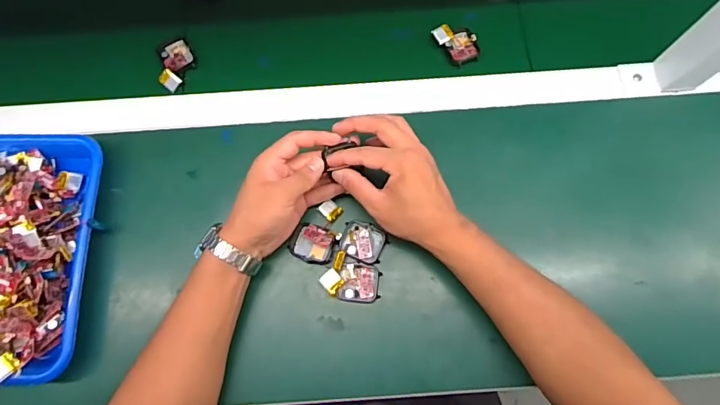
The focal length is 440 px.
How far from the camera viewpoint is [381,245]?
18.13 inches

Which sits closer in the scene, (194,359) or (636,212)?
(194,359)

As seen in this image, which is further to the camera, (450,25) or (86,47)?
(86,47)

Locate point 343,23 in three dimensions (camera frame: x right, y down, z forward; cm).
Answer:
(-2.1, -21.9, 54.3)

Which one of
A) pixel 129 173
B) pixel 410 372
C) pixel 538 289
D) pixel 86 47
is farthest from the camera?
pixel 86 47

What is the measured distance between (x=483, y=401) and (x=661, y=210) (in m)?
0.337

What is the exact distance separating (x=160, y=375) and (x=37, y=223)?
0.211 meters

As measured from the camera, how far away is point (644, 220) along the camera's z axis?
1.636ft

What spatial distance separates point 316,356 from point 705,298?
1.255 feet

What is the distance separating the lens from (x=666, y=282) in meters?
0.437

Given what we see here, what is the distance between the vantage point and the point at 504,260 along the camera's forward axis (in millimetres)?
399

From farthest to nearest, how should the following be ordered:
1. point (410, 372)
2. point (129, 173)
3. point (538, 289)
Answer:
point (129, 173), point (410, 372), point (538, 289)

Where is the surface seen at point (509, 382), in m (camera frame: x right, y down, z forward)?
(0.141, 0.170, 0.418)

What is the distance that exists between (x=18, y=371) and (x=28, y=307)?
58 millimetres

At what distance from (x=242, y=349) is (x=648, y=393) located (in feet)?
1.162

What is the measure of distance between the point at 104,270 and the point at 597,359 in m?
0.479

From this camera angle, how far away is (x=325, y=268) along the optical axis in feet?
1.491

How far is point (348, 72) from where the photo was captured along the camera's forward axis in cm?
55.9

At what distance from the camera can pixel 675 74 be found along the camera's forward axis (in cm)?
47.6

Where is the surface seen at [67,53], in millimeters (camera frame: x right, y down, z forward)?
(-597, -303, 905)

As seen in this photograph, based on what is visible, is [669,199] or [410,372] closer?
[410,372]

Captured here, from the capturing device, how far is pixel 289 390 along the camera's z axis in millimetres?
427

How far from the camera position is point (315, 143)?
1.376ft
